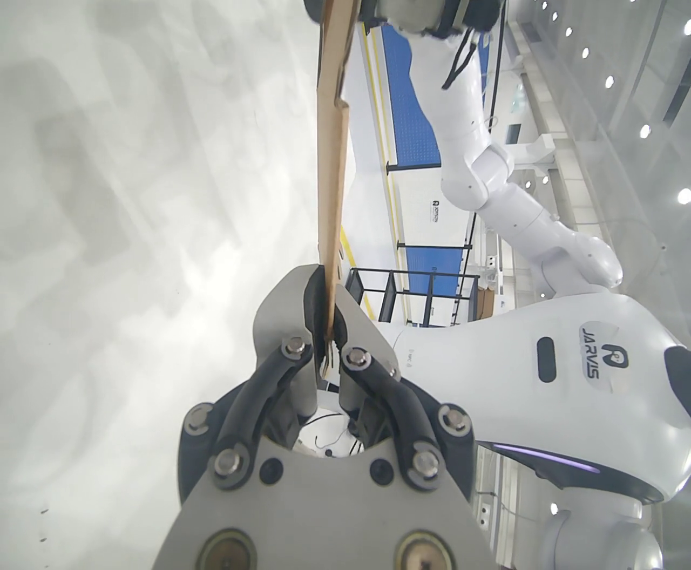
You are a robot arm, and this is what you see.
What depth would a depth sensor at the camera report for point x=144, y=381? Use inches. Leave out the unit.
8.9
how far away is point x=249, y=426 from the camera in this shot
Use inches. Leave out the unit.
2.6
Camera distance of the desk seen at x=134, y=215? Use inches. Leave out the unit.
8.1
